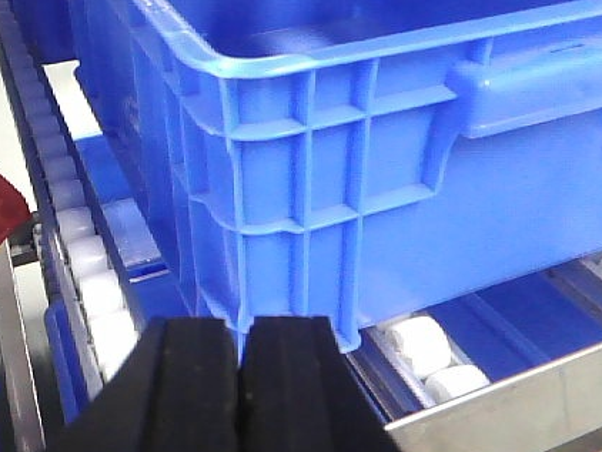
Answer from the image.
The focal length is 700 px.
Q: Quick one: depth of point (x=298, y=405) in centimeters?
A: 9.2
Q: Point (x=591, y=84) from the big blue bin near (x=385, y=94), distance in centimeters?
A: 9.8
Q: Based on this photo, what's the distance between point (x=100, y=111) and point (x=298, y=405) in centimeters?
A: 48.6
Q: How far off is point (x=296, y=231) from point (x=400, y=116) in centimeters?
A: 6.6
